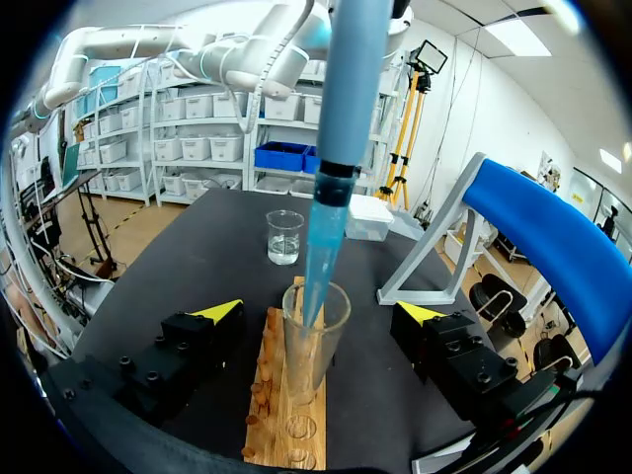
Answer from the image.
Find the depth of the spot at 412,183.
7.6 feet
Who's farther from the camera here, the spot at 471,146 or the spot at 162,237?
the spot at 471,146
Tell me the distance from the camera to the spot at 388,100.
5.4 feet
